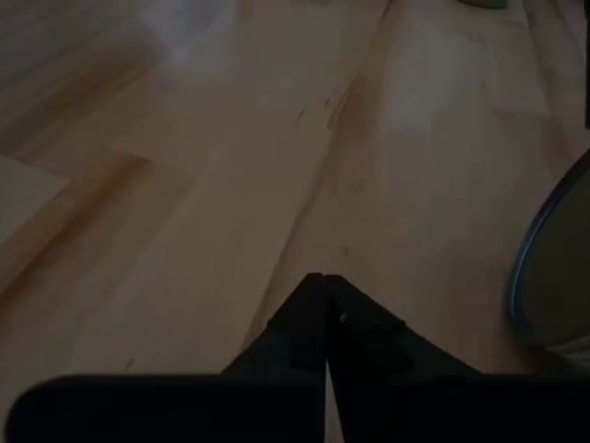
[INFO] camera-to-surface at (180, 164) distance: 184 mm
[INFO] the surface at (323, 132) z distance from camera: 220 mm
[INFO] 3D distance between the surface at (202, 80) and the surface at (5, 358): 174 mm
[INFO] the surface at (202, 80) camera depth: 234 mm
[INFO] 3D dist the surface at (546, 268) to the surface at (505, 180): 92 mm
